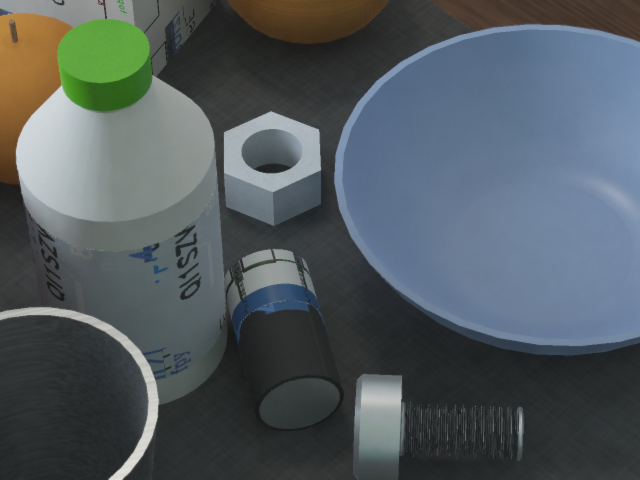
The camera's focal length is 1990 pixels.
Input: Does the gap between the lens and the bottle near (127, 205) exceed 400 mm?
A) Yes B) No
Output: A
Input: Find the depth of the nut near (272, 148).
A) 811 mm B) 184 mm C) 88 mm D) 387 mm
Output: A
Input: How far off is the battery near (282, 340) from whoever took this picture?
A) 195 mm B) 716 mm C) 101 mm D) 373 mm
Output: B
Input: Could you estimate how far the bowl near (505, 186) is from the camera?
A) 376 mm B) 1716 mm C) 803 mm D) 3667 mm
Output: C
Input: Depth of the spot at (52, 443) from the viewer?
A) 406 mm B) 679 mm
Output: B
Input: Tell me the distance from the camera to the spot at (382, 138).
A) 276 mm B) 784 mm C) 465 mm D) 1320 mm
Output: B
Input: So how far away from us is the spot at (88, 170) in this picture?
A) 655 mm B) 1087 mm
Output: A
